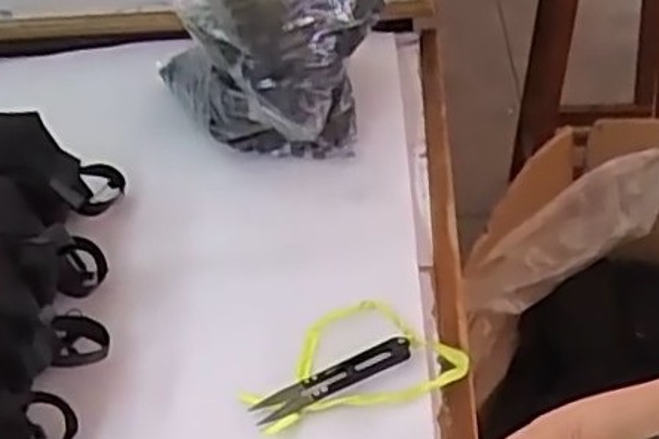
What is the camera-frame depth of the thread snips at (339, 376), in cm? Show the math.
Edges: (258, 421), (410, 345)
True span across the view: about 10.2 cm
Span in the image = sqrt((410 - 258)^2 + (421 - 345)^2) = 170 px
Focal length: about 900 px
Depth = focal length * true span / span in the image = 900 * 10.2 / 170 = 54.0 cm
